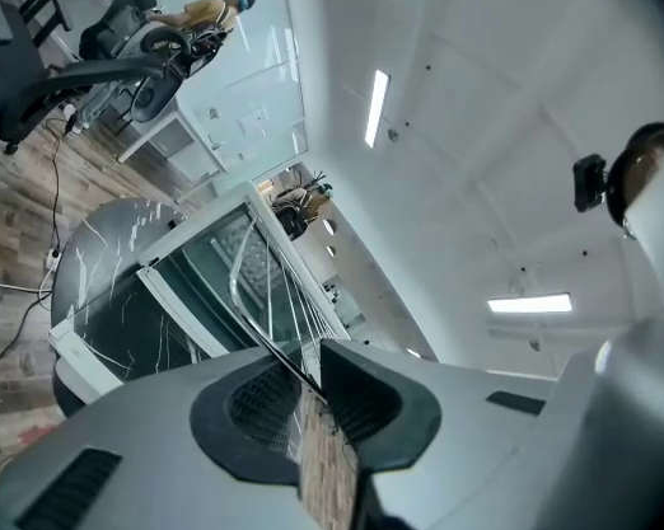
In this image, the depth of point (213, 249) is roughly 47 centimetres.
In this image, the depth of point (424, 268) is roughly 370 centimetres.
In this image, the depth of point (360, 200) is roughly 392 centimetres.
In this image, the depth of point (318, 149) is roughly 390 centimetres.
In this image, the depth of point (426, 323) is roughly 346 centimetres.
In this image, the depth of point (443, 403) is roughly 5 centimetres.
